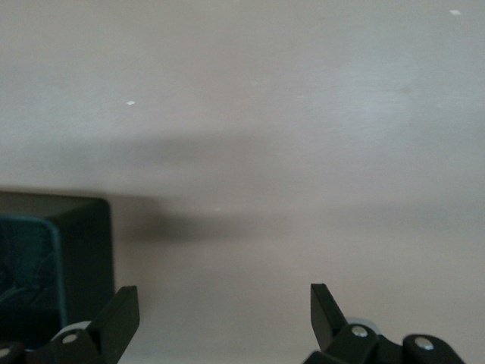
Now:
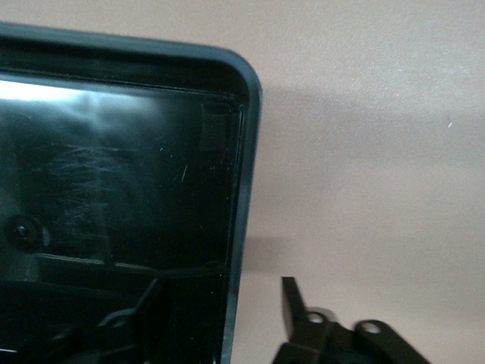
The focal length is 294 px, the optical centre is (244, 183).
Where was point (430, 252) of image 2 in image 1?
[225, 279]
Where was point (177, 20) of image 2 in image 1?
[71, 165]
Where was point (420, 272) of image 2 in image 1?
[222, 292]
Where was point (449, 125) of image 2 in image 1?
[217, 210]
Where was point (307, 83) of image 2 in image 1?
[139, 192]
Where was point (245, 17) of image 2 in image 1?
[103, 161]
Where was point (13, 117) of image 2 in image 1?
out of view
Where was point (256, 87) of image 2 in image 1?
[53, 231]
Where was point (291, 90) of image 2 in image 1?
[132, 196]
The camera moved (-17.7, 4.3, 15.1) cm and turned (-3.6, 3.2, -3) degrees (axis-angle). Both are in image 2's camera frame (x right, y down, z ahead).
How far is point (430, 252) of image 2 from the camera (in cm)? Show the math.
In image 1: (225, 279)
Lens distortion: small
Without the rotation = (225, 279) rotated by (3.6, -3.2, 3) degrees = (204, 258)
Disparity in x = 204 - 430 = -226 px
Pixels from centre = 204 - 244 = -40 px
Depth = (focal length * move right - pixels from centre * move ahead) / disparity = (294 * (-17.7) - (-40) * 15.1) / (-226) = (-5203.8 - (-604)) / (-226) = -4599.8 / (-226) = 20.4 cm
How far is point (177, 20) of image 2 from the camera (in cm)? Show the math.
In image 1: (71, 165)
Lens distortion: small
Without the rotation = (71, 165) rotated by (3.6, -3.2, 3) degrees = (49, 135)
Disparity in x = 49 - 177 = -128 px
Pixels from centre = 49 - 244 = -195 px
Depth = (focal length * move right - pixels from centre * move ahead) / disparity = (294 * (-17.7) - (-195) * 15.1) / (-128) = (-5203.8 - (-2944.5)) / (-128) = -2259.3 / (-128) = 17.7 cm
